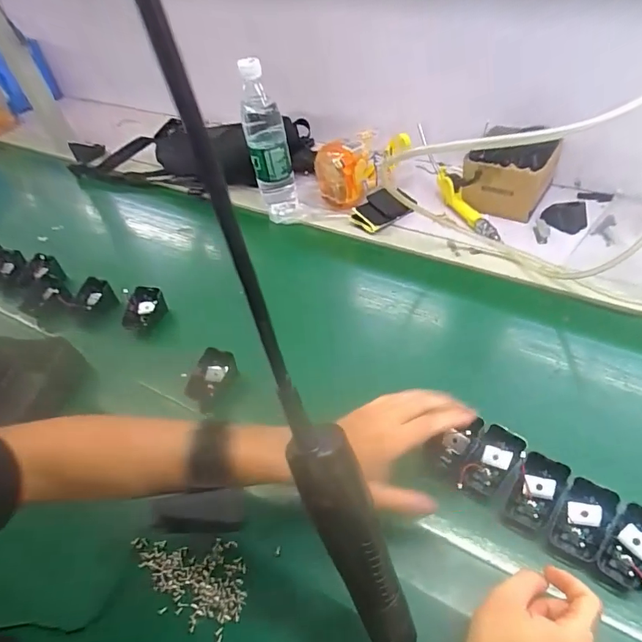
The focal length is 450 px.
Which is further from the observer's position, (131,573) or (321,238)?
(321,238)

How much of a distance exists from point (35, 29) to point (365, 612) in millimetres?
1491

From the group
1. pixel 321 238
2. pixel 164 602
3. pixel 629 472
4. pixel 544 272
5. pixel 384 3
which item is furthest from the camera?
pixel 384 3

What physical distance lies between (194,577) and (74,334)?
42.7cm

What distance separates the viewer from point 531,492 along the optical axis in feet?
1.304

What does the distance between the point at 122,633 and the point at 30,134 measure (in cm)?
127.2

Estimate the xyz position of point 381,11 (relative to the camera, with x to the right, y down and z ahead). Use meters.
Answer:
(0.128, -0.581, 0.955)

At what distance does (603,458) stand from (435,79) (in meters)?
0.847

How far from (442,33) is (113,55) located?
810mm

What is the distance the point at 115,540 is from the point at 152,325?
0.328 meters

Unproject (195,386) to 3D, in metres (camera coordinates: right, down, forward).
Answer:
(-0.152, 0.088, 0.574)

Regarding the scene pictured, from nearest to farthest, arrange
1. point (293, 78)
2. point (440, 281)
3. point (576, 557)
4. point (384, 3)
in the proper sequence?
point (576, 557), point (440, 281), point (384, 3), point (293, 78)

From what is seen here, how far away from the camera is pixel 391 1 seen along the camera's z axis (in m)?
0.918

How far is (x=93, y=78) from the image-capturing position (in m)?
1.352

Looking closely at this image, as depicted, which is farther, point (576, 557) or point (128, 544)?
point (128, 544)

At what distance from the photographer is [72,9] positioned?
1.169m

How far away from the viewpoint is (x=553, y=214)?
2.276ft

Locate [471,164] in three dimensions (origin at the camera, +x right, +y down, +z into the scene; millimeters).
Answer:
(245, -240, 729)

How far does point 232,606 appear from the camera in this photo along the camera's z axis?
1.253ft

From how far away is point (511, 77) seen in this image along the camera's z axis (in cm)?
89.0

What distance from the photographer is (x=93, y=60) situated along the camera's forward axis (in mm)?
1300

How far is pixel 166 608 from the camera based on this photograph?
393 millimetres
